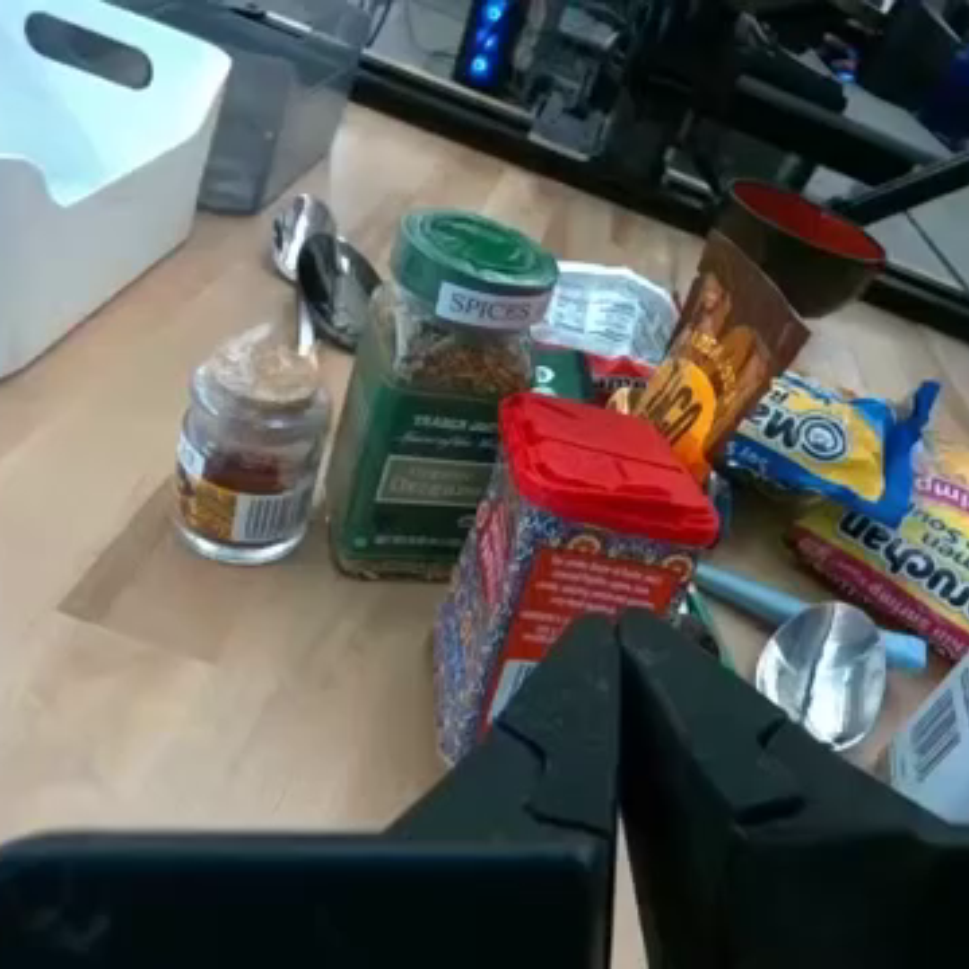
Question: To switch this shot from landscape to portrait, suppose you rotate it a quarter turn to the right, clockwise. Would the small brown jar @ x=254, y=442 then sit above or below the green-lidded spice jar @ x=442, y=391?
Answer: above

Question: Sliding the camera sideways to get the small brown jar @ x=254, y=442 out of the shot quickest, which way should it move, right or left?
Answer: right

